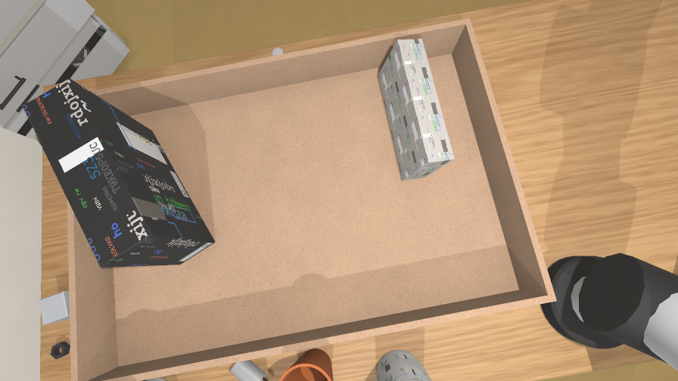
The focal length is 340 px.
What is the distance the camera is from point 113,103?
0.52 meters

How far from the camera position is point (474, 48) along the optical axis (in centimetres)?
48.0

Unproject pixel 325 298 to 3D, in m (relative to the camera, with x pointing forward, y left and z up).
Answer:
(0.489, 0.019, -0.157)

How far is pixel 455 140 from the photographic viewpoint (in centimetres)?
52.9

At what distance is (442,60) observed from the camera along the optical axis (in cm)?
55.7

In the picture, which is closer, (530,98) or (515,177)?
(515,177)

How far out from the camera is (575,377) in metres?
1.23

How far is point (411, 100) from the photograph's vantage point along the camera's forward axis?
449 mm

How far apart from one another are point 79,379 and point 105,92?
383 mm

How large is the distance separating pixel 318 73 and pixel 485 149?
28.4 cm

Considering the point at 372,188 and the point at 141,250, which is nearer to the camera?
the point at 141,250

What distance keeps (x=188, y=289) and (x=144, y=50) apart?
1.51 meters

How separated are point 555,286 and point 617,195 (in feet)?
0.60

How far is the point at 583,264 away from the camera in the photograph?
1.489 feet

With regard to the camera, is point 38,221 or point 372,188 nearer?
point 372,188

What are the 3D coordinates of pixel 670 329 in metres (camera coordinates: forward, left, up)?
(0.300, -0.295, -0.124)

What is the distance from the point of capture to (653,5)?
564 millimetres

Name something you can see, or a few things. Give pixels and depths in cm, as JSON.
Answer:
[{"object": "box", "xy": [116, 181], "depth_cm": 36.3}, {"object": "nut", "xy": [57, 352], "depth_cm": 48.8}, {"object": "block", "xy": [55, 308], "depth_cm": 47.0}]
